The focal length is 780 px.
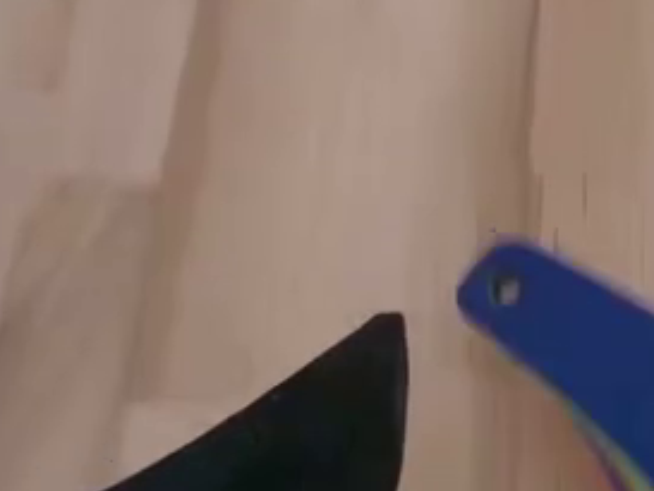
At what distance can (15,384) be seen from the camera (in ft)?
0.961

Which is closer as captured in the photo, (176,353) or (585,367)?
(585,367)

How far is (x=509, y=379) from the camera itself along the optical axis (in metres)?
0.266

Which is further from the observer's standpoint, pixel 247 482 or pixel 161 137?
pixel 161 137

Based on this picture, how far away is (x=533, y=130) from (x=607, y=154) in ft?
0.099

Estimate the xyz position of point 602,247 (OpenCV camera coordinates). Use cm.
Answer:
(10.1, 0.1, 27.3)

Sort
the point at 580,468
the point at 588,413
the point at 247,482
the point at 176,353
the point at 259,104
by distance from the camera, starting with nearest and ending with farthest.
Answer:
the point at 247,482 → the point at 588,413 → the point at 580,468 → the point at 176,353 → the point at 259,104

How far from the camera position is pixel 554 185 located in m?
0.282

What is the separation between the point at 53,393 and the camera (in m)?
0.290

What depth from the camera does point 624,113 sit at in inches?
11.25

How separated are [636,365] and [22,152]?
239 millimetres

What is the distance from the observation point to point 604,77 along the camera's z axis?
291 mm

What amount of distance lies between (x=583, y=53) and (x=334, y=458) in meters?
0.264

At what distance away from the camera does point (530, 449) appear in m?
0.258

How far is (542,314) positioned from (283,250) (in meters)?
0.113

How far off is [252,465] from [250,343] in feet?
0.717

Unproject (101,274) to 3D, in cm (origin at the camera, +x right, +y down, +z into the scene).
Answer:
(-7.8, 1.0, 30.0)

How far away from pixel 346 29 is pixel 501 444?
0.171m

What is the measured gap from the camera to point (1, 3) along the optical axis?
1.113ft

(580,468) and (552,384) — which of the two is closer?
(552,384)

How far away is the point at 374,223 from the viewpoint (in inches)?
11.38

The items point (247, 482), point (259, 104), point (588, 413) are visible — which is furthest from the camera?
point (259, 104)

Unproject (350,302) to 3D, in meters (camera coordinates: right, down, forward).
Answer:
(0.010, 0.020, 0.282)
